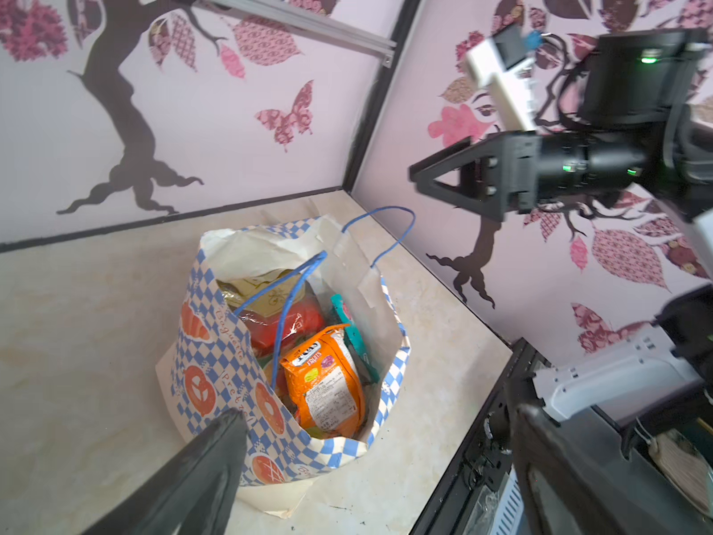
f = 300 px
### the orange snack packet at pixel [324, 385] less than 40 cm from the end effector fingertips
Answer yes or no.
Yes.

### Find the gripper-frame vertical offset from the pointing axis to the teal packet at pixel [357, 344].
The up/down move of the end effector in its own frame that lines it up with the teal packet at pixel [357, 344] is 8.6 in down.

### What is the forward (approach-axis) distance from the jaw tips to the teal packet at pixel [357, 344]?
Looks like 10.8 in.

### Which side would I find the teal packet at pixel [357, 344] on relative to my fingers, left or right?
Left, no doubt.

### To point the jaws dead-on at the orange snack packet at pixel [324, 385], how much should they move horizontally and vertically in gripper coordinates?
Shift 2.1 in to the left and 7.4 in down.

